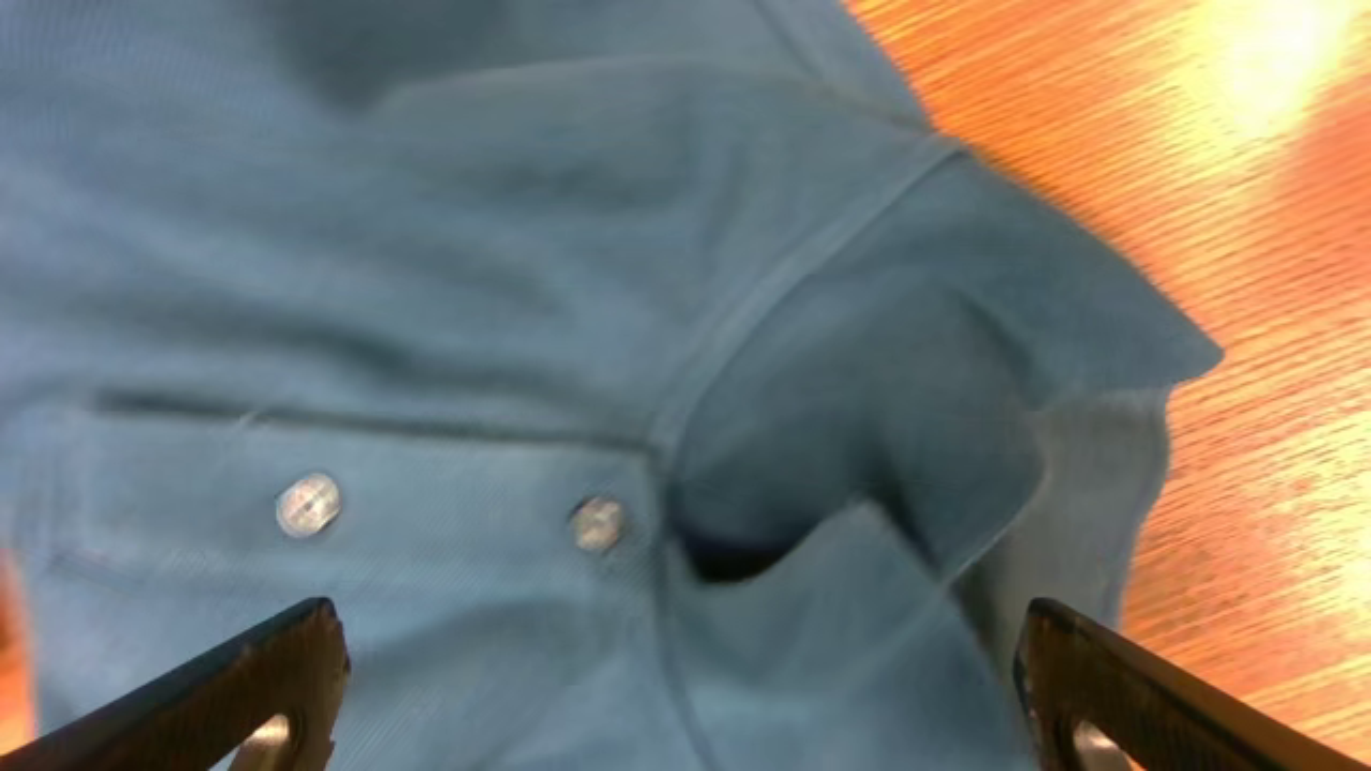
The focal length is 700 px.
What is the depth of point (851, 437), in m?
0.193
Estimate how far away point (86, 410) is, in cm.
20.1
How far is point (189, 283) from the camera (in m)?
0.202
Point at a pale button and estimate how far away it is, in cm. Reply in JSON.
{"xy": [596, 517], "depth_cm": 19.9}
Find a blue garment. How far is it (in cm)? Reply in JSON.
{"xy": [510, 258], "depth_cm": 19.6}
